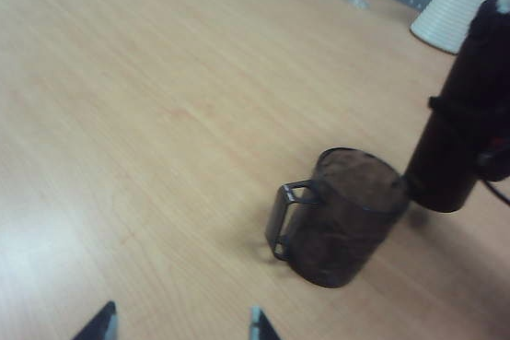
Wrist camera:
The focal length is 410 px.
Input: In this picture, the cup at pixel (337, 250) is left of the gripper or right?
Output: right
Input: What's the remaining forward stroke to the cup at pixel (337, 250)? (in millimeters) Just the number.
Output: 106
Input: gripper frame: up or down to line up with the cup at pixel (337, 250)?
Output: down
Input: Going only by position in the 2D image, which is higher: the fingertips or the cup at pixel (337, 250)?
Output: the cup at pixel (337, 250)
